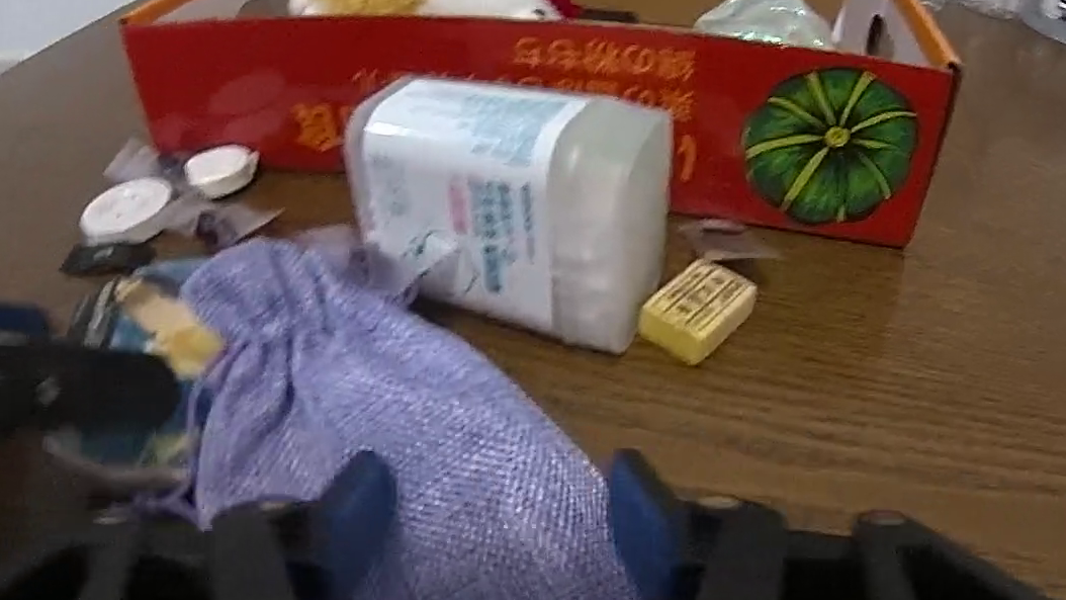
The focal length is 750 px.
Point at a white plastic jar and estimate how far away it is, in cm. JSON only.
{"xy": [517, 210], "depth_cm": 19.3}
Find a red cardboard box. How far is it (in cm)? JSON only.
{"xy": [260, 77], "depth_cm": 28.5}
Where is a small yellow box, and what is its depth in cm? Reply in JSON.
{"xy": [699, 312], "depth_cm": 21.2}
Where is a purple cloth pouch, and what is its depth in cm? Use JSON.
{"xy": [395, 403], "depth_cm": 15.4}
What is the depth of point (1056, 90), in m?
0.391
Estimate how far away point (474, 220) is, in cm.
20.3
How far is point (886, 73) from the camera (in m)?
0.212
